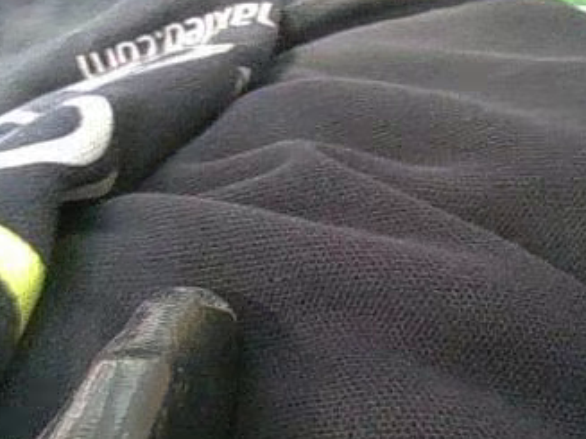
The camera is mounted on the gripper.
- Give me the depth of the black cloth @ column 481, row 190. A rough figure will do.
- 0.11 metres.
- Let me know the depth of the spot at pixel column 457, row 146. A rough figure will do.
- 0.12 metres.
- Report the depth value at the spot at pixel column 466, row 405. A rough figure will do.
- 0.09 metres.
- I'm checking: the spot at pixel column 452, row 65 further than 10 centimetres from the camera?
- Yes.
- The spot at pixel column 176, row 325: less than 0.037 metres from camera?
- No.
